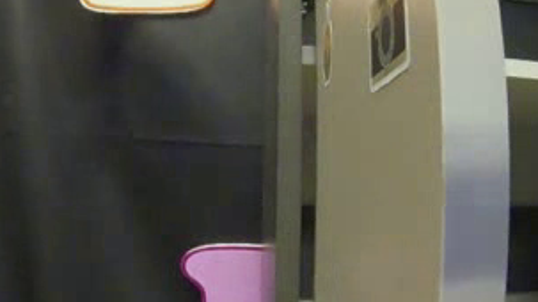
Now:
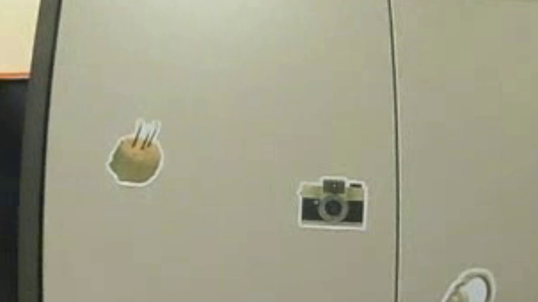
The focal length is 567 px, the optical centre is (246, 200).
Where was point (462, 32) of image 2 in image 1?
out of view
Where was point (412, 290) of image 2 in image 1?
out of view
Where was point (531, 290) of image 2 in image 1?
out of view
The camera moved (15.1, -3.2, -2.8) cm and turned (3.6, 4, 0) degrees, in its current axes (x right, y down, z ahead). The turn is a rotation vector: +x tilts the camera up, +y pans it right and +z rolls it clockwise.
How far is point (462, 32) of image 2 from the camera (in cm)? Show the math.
Match in image 1: out of view, so can't triangulate
Depth by eye ≈ 40.2 cm
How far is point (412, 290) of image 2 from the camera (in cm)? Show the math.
Match in image 1: out of view, so can't triangulate
Depth by eye ≈ 38.1 cm
